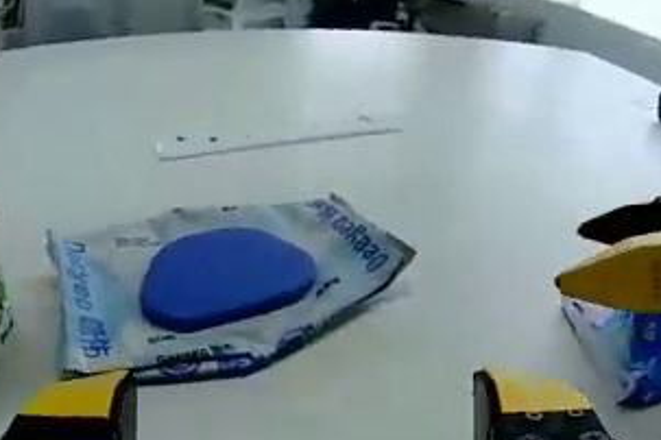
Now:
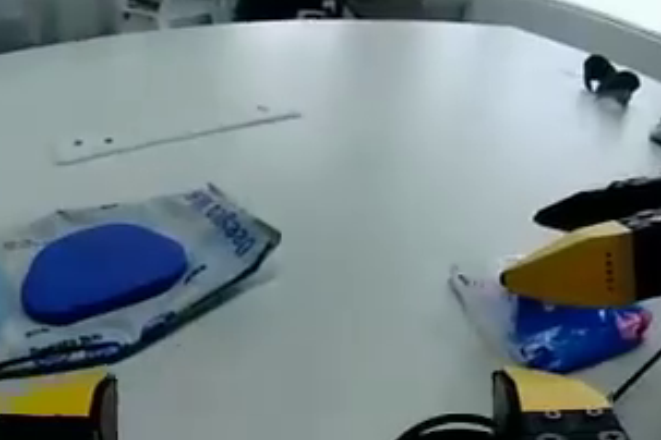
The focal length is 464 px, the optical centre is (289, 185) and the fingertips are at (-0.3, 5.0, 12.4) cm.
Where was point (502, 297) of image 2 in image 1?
[614, 326]
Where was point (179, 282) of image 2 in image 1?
[311, 293]
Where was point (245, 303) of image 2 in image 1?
[378, 320]
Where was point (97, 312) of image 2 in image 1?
[225, 321]
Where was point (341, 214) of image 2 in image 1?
[458, 234]
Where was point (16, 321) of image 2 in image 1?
[135, 325]
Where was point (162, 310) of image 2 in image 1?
[298, 322]
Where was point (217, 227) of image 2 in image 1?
[345, 240]
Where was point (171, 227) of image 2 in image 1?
[297, 236]
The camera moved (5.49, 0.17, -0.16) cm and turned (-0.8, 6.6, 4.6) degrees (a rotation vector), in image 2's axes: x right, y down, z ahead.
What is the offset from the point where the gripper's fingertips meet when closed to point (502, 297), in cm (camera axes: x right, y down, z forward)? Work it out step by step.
In image 1: (614, 326)
Lens distortion: too large to triangulate
Depth by eye ≈ 27.5 cm
Right of the camera ≈ 14.0 cm
Down from the camera ≈ 7.4 cm
From the fingertips = (right, down, depth) - fingertips = (14.0, 7.4, 27.5) - (-0.3, 5.0, 12.4) = (14.3, 2.4, 15.1) cm
Between the fingers? no
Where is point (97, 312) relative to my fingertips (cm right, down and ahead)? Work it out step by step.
In image 1: (225, 321)
Lens distortion: too large to triangulate
Depth by eye ≈ 24.7 cm
Right of the camera ≈ -11.3 cm
Down from the camera ≈ 7.4 cm
From the fingertips = (right, down, depth) - fingertips = (-11.3, 7.4, 24.7) - (-0.3, 5.0, 12.4) = (-11.0, 2.4, 12.3) cm
Between the fingers? no
